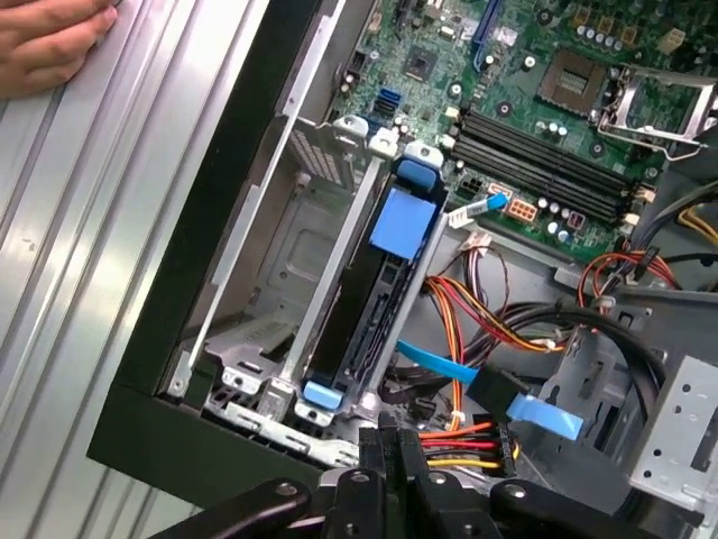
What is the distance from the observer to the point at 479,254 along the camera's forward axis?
0.324m

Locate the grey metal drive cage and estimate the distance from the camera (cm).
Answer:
(294, 258), 34.9 cm

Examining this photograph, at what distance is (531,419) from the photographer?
5.77 inches

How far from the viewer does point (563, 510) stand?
0.321 feet

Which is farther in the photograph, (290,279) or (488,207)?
(290,279)

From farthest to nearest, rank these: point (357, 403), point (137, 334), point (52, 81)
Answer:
1. point (52, 81)
2. point (357, 403)
3. point (137, 334)

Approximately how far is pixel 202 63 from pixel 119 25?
0.245ft

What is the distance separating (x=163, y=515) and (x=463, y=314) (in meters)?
0.295

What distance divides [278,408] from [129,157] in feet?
0.875

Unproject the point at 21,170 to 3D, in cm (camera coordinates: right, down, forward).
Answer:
(-27.4, -8.6, 35.7)

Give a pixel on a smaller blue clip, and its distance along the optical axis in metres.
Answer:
(323, 394), 0.191 metres

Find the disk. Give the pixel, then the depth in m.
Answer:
[388,285], 0.198 m

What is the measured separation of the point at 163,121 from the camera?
0.355 m

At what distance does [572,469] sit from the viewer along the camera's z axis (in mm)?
285

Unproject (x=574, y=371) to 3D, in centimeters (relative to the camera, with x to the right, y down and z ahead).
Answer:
(14.2, 6.3, 28.9)

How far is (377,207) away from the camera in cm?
19.6

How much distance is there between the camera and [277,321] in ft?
1.081

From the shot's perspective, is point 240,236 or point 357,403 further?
point 357,403

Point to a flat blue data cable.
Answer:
[449, 368]

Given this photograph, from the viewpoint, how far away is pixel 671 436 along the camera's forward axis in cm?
18.7

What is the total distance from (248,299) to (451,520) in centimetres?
26.7
